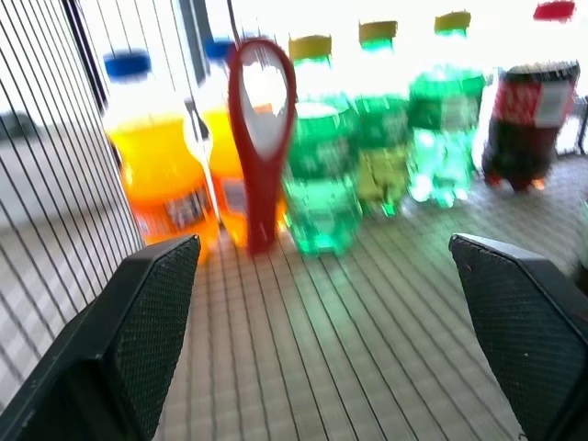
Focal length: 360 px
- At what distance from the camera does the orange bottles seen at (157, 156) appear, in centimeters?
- Looks like 25.6 cm.
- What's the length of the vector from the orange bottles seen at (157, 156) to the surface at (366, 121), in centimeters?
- About 16.6 cm.
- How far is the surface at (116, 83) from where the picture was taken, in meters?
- Estimated at 0.237 m.
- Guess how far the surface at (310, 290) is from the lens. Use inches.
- I'd say 10.6 in.
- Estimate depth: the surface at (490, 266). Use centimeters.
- Approximately 8.3 cm.
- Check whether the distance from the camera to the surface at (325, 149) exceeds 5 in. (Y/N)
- Y
